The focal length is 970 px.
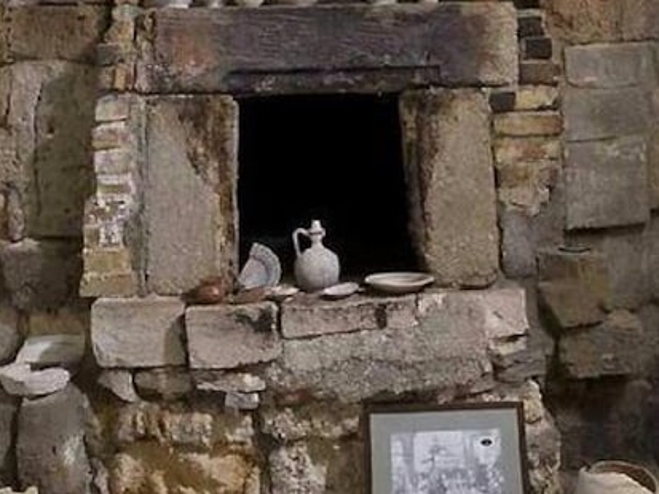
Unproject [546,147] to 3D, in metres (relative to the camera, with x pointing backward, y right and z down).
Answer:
(-2.45, 0.55, -0.25)

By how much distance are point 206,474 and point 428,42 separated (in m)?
1.20

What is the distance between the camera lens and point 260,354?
7.60ft

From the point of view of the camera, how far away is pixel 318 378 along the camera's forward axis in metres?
2.33

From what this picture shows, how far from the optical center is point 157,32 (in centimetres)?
240

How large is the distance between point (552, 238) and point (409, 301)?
44 centimetres

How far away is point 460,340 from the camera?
2340 mm

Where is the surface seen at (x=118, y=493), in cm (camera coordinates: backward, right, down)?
(-244, -52, 61)

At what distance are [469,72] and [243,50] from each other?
1.86 ft

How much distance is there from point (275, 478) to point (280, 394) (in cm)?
22

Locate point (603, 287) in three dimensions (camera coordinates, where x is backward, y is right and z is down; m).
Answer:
(-2.47, 0.70, 0.10)

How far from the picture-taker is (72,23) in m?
2.56

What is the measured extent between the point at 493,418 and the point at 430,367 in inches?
7.7

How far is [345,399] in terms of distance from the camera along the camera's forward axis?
7.68 ft

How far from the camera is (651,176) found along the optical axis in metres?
2.53

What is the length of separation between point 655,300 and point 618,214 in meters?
0.27

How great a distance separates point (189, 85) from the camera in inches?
94.6

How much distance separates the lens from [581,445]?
2591 mm
